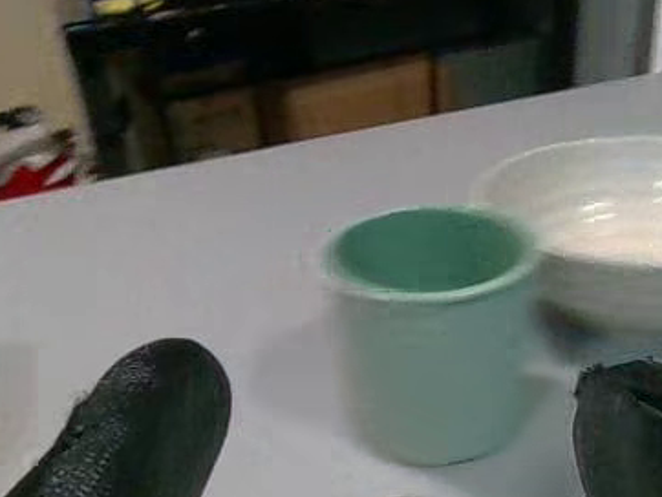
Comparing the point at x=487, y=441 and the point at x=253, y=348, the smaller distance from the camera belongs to the point at x=487, y=441.
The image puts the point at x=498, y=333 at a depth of 26 centimetres.
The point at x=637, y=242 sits 40 centimetres from the camera.
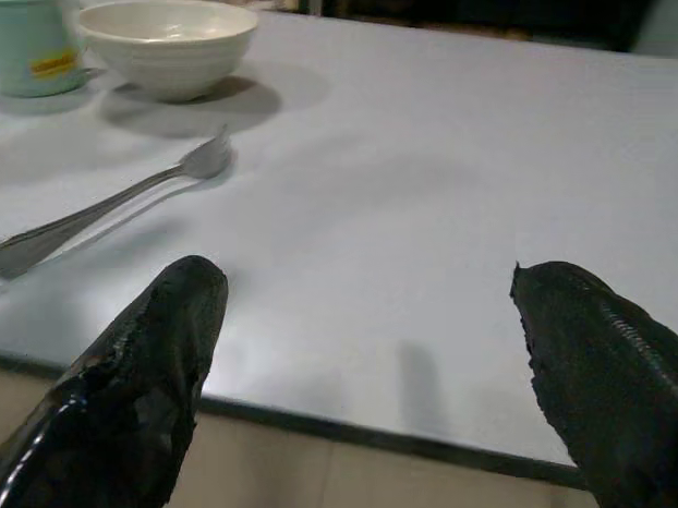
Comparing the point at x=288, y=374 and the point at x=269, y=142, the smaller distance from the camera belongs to the point at x=288, y=374.
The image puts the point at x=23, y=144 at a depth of 31 centimetres.
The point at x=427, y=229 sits 27 centimetres from the camera.
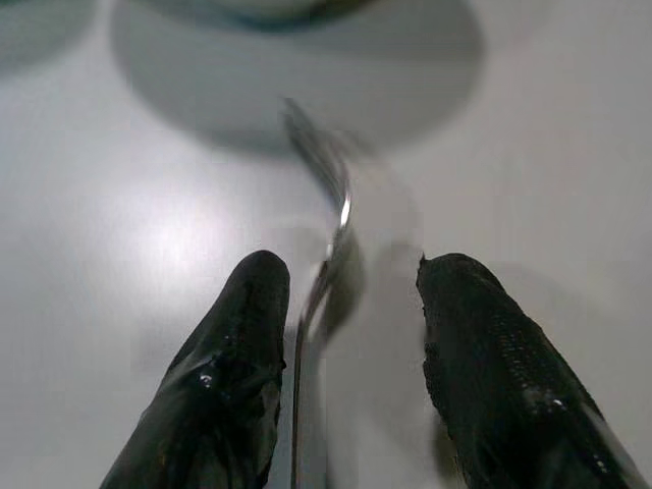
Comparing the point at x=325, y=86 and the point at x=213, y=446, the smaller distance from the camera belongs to the point at x=213, y=446.
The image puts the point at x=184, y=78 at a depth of 15 centimetres.
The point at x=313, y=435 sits 10 centimetres from the camera.
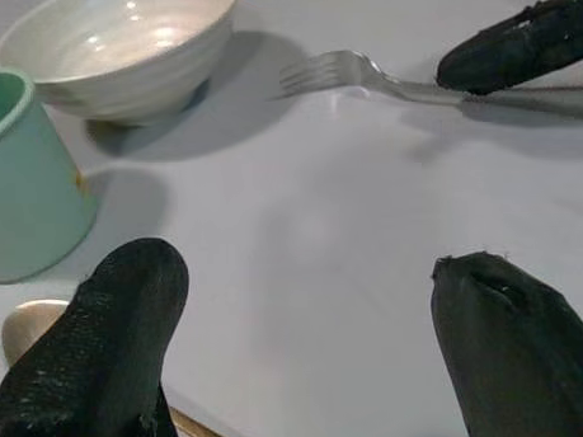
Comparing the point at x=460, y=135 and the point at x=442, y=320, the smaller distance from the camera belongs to the point at x=442, y=320.
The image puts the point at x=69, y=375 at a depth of 6 centimetres.
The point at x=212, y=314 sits 23 centimetres from the camera.
